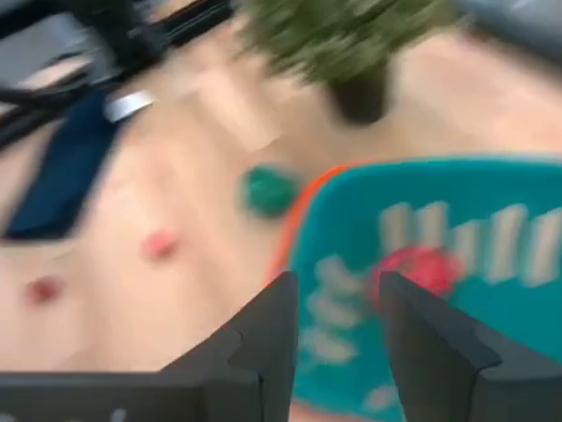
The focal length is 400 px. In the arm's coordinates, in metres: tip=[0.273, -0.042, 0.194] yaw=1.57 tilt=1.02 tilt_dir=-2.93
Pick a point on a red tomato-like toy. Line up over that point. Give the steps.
Red tomato-like toy: at (423, 264)
Where the gripper would land: (420, 412)
Error right in the picture ≈ 0.020 m
Error up in the picture ≈ 0.088 m
Picture right, in the arm's axes = (cos(yaw), sin(yaw)) = (cos(1.57), sin(1.57)) = (0.001, 1.000)
Picture up, in the arm's axes = (-sin(yaw), cos(yaw)) = (-1.000, 0.001)
Move = error right * picture right + error up * picture up = 0.020 * (0.001, 1.000) + 0.088 * (-1.000, 0.001) = (-0.088, 0.020) m
Target = tip + move = (0.273, -0.042) + (-0.088, 0.020) = (0.185, -0.022) m
Distance to move = sqrt((-0.088)^2 + 0.020^2) = 0.090 m
Already lined up (within 0.02 m)? 0.090 >= 0.02, so no
